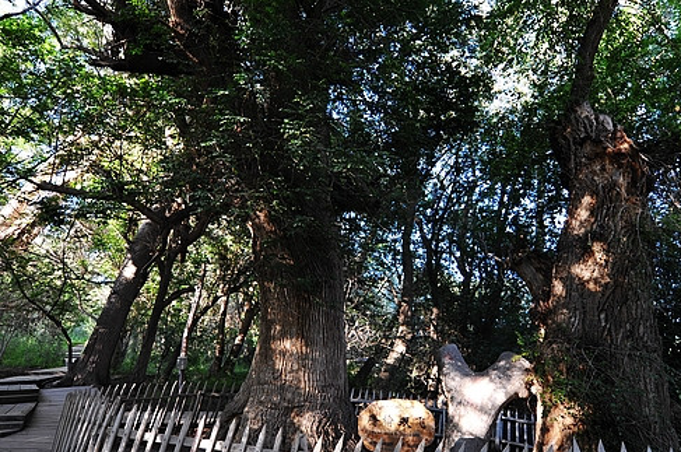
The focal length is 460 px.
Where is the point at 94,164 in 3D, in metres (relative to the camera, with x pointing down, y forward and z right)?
(-1.26, 9.81, -4.98)

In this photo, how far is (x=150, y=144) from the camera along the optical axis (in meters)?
9.60

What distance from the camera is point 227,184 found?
22.9ft

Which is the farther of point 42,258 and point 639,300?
point 42,258

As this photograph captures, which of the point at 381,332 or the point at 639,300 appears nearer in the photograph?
the point at 639,300

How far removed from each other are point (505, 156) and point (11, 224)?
12.7 m

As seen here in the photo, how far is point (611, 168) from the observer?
6351 mm

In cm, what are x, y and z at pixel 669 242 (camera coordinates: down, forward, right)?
(25, 632, 477)

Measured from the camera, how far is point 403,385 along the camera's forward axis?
1233 centimetres

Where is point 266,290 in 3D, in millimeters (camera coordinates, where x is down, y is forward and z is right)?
(1100, 8083, -1245)

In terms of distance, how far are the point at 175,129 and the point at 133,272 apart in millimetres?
5579

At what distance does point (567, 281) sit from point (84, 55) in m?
9.68

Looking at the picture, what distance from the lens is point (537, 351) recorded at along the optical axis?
6.00 m

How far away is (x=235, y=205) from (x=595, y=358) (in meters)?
5.39

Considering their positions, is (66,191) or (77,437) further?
(66,191)

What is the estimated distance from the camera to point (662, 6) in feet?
27.3

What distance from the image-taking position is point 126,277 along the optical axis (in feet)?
43.3

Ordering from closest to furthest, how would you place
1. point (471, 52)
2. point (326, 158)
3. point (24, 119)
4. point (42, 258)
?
point (326, 158), point (24, 119), point (471, 52), point (42, 258)

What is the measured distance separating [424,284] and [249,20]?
886 cm

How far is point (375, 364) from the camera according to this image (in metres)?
14.5

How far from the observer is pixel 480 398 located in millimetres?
6079

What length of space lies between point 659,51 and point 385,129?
5.58m

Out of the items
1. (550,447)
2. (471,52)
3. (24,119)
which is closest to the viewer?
(550,447)
